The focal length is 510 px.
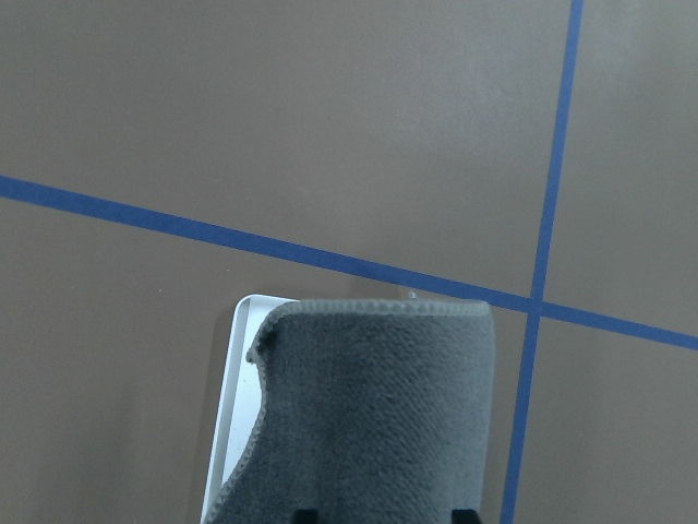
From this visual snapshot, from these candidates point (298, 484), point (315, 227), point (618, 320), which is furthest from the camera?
point (618, 320)

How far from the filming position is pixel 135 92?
0.259 m

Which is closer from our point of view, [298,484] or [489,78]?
[298,484]

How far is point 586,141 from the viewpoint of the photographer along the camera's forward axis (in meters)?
0.359

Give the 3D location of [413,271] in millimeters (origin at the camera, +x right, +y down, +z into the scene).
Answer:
(39, 4, 307)

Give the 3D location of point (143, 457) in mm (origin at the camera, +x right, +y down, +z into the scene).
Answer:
(-102, 96, 251)

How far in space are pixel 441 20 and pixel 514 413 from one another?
25.6 cm

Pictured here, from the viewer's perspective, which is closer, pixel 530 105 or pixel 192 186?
pixel 192 186

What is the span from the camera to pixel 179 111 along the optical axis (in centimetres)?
26.5

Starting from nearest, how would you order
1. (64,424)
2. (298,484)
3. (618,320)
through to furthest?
(298,484) < (64,424) < (618,320)

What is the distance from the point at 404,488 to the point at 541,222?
23.4cm

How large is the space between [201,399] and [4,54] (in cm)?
19.2

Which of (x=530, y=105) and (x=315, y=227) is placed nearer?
(x=315, y=227)

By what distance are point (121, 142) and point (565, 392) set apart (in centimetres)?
31.1

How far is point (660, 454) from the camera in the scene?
0.368 meters

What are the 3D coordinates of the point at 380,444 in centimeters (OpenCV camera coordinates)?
(1.0, 5.8, 16.2)

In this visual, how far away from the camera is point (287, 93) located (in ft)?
0.937

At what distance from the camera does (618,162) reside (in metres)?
0.368

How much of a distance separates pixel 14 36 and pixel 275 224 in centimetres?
15.3

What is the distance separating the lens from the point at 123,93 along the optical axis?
0.257 metres

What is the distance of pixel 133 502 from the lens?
9.79 inches

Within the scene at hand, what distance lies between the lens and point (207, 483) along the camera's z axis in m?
0.260

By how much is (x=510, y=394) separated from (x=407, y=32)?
9.35 inches
